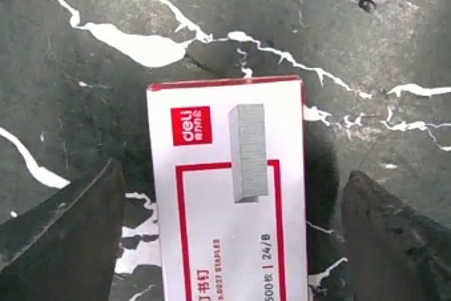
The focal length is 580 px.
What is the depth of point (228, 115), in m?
0.145
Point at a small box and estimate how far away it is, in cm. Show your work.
Pixel: (229, 207)
Edges: (156, 211), (304, 202)
Apparent size = √((304 - 156)² + (211 - 202)²) = 148 px
Actual size ≈ 3.9 cm
Depth = focal length · actual size / apparent size = 580 · 3.9 / 148 = 15.3 cm
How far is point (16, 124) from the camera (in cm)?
15.5
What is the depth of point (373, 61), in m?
0.155
